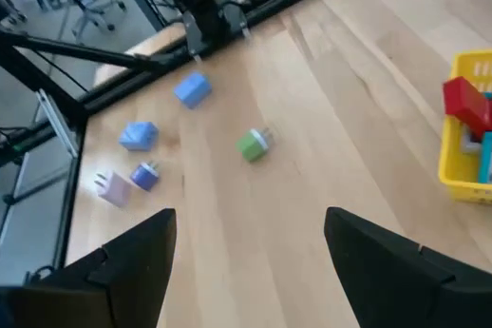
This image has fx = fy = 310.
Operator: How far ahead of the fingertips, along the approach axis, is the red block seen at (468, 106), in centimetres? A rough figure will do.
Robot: about 17 cm
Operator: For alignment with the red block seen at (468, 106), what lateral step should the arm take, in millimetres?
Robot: right by 199 mm
